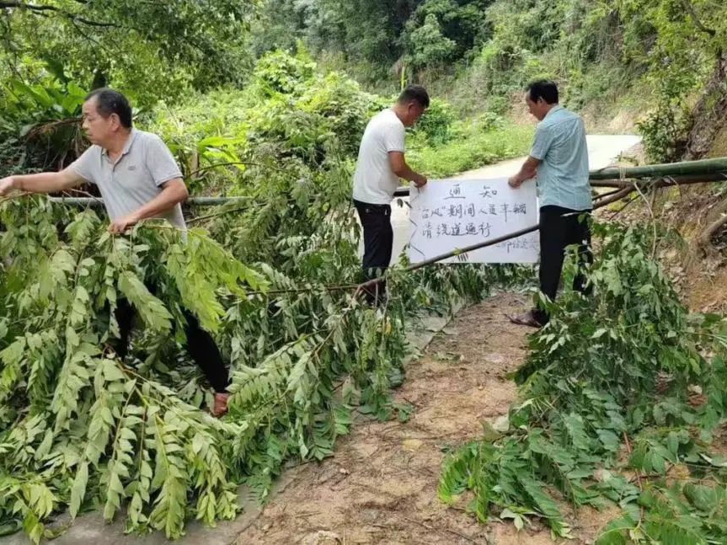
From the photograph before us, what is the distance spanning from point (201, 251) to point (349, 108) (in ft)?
34.7

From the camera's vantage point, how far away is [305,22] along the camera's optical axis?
31.0 m

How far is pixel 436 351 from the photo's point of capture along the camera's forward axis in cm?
390

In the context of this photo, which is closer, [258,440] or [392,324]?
[258,440]

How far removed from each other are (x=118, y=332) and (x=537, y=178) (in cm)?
255

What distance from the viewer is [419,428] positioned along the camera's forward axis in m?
3.01

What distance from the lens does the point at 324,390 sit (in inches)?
119

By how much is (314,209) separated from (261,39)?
2908 cm

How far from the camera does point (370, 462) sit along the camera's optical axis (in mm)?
2751

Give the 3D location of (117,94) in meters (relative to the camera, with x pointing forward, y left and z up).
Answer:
(2.89, 1.11, 0.80)

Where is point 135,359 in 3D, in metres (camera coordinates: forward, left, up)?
(3.48, 1.24, -0.47)

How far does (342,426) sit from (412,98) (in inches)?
84.8

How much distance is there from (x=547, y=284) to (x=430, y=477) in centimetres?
179

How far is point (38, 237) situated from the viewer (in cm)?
283

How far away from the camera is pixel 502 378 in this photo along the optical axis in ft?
11.4

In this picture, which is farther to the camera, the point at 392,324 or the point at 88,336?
the point at 392,324

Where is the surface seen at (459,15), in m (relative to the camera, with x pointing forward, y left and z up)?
(26.24, -3.89, 10.41)

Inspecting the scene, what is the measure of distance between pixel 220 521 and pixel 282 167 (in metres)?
2.56

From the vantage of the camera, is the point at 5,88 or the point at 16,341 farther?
the point at 5,88

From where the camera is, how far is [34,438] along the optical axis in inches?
98.1

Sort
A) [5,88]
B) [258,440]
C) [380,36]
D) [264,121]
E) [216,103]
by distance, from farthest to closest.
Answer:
[380,36] > [216,103] > [264,121] > [5,88] > [258,440]

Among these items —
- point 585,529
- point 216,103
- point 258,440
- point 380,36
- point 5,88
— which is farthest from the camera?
point 380,36

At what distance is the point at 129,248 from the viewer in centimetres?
255
